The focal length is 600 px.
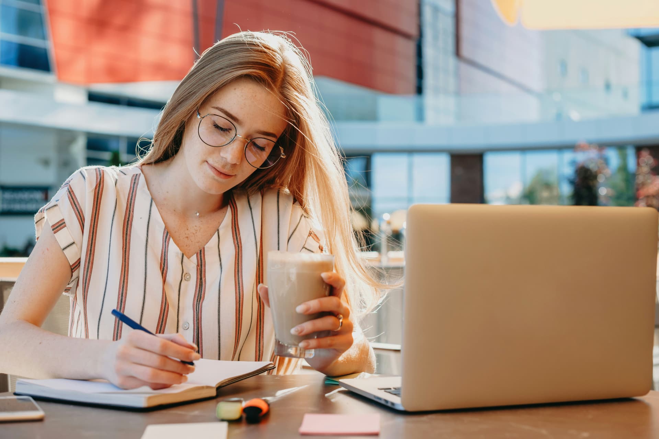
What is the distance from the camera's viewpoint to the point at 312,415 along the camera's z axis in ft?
2.65

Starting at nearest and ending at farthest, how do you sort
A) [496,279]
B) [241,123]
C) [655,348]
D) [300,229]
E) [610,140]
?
[496,279] < [241,123] < [300,229] < [655,348] < [610,140]

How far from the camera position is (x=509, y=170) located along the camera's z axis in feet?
50.4

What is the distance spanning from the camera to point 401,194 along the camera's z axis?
1566cm

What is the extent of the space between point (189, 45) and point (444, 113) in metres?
8.15

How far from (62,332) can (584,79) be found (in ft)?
65.8

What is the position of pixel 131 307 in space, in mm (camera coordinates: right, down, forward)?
(-445, 198, 1342)

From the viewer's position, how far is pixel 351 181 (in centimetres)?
171

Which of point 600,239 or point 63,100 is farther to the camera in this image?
point 63,100

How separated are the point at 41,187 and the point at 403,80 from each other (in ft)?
28.3

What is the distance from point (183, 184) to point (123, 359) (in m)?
0.70

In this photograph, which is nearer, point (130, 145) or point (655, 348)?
point (655, 348)

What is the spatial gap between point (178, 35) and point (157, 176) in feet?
21.2

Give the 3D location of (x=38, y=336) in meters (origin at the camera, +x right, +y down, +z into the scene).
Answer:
(-0.51, 0.20, 1.04)

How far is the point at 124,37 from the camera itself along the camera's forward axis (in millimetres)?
8297

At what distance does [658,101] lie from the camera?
1345cm

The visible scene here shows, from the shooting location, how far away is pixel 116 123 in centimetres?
1222

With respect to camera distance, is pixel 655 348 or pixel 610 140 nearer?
pixel 655 348

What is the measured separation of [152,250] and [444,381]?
83 centimetres

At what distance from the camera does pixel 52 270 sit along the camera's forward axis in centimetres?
126

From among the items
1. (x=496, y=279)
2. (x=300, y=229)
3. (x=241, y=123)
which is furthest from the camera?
(x=300, y=229)

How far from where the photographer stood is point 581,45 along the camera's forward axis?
18656 millimetres

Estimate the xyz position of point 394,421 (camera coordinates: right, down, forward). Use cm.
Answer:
(9, 27, 79)
